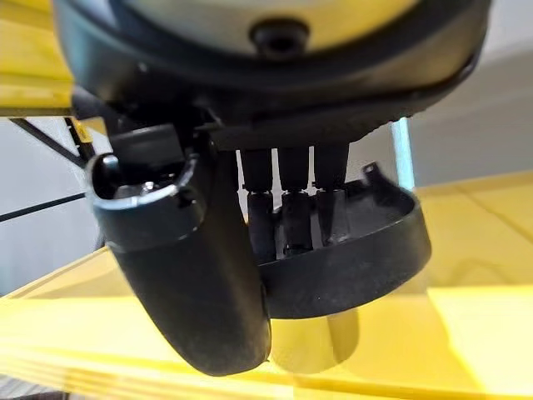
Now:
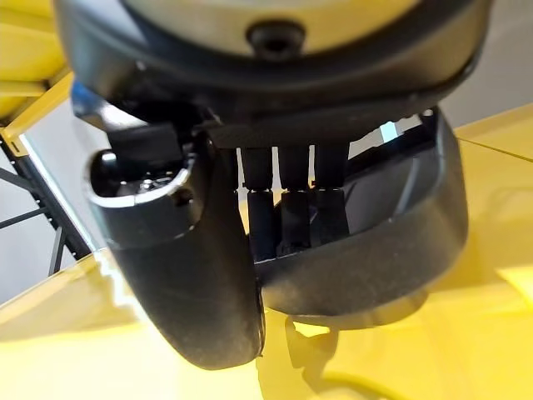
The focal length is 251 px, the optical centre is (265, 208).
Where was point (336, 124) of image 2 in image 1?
on the gripper
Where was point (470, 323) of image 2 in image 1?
[413, 295]
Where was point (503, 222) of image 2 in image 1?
[446, 251]
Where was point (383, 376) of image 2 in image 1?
[368, 312]
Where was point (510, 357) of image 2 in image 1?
[426, 308]
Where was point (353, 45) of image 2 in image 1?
on the gripper
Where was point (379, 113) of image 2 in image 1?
on the gripper
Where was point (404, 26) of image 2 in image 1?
on the gripper
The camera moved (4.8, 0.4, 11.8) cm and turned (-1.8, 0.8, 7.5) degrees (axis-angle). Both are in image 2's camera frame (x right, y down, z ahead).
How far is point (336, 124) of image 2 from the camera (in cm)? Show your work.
Match in image 1: it moves with the camera, so can't triangulate
Depth by eye ≈ 6.4 cm
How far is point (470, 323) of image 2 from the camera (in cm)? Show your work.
Match in image 1: (413, 295)
Lens distortion: small
Corrected for the turn = (413, 295) rotated by (1.8, -0.8, -7.5) degrees = (416, 266)
Parallax in y = 266 - 323 = -57 px
Pixels from centre = 266 - 208 = 58 px
Depth = (focal length × move down - pixels from centre × move ahead) / parallax = (251 × 0.4 - 58 × 11.8) / (-57) = (100.4 - 684.4) / (-57) = -584 / (-57) = 10.2 cm
